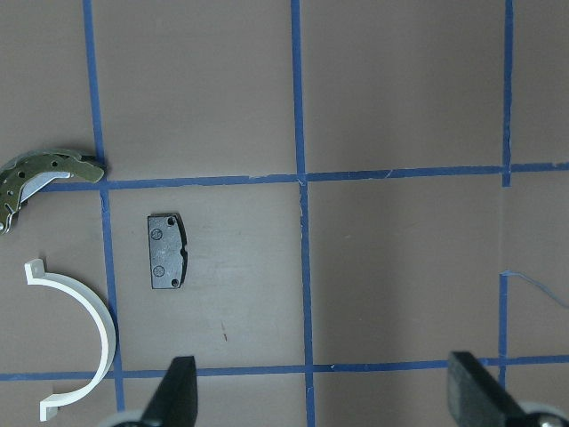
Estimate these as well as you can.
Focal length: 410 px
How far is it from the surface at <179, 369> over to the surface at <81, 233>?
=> Approx. 429 mm
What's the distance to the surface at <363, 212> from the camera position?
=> Approx. 496 mm
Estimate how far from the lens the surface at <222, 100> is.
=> Approx. 483 mm
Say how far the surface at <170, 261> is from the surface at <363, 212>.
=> Approx. 239 mm
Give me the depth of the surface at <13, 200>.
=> Approx. 484 mm
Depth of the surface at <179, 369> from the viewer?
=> Approx. 133 mm
